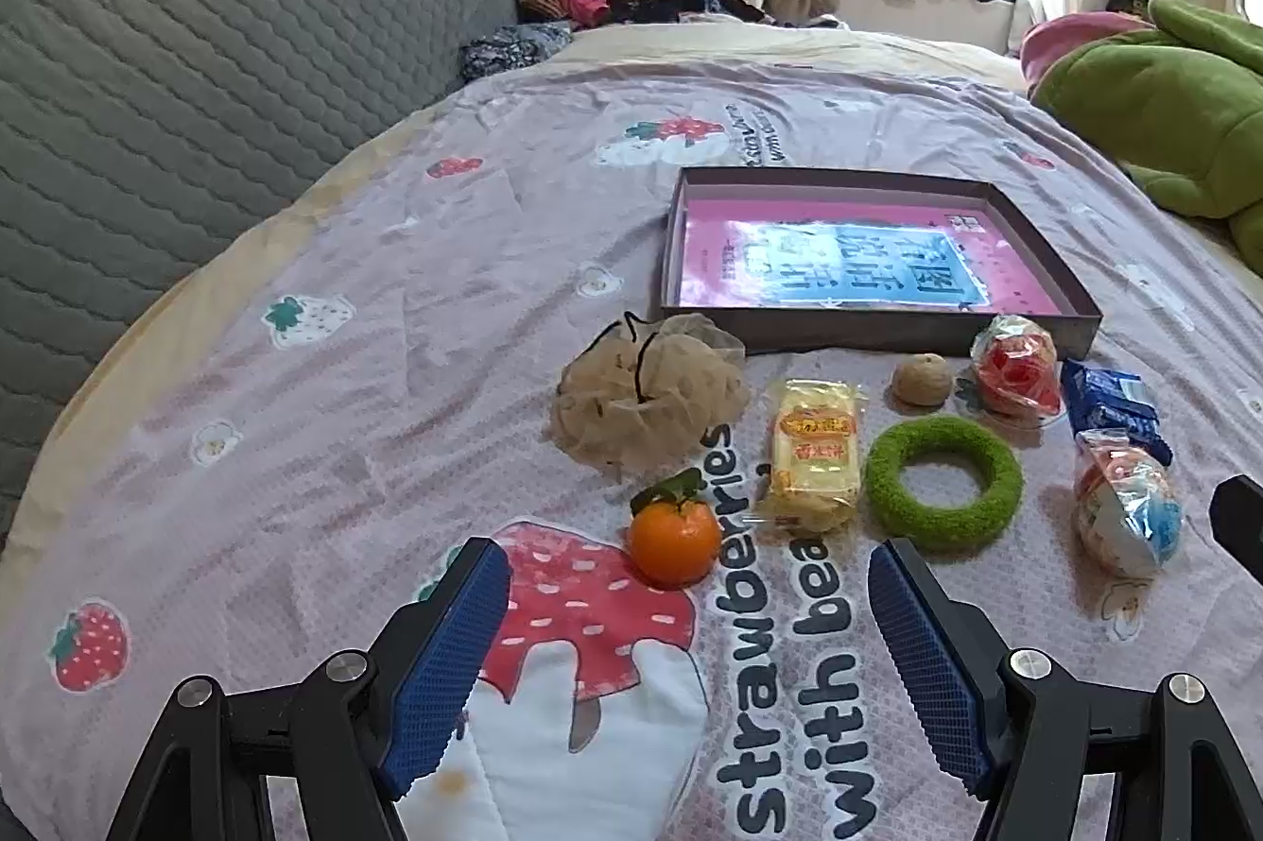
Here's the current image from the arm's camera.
(1) If the picture loses rows of pixels from its bottom, does the walnut outlast the orange @ (674, 539)?
Solution: yes
(2) If you sort the walnut and the orange @ (674, 539) by x ascending, which is at index 0, the walnut or the orange @ (674, 539)?
Solution: the orange
(3) Is it untrue that the blue snack pack @ (1112, 405) is not right of the walnut?
Solution: yes
(4) Does the blue capsule toy appear somewhere other than left of the photo's centre?
Solution: yes
(5) Were the blue capsule toy exchanged with an item placed at the very middle of the picture, in which direction, right or left, would the blue capsule toy be carried?
Solution: left
(6) To stack the orange @ (674, 539) on top of the blue snack pack @ (1112, 405), which way across the picture must the orange @ (674, 539) be moved, left or right?
Solution: right
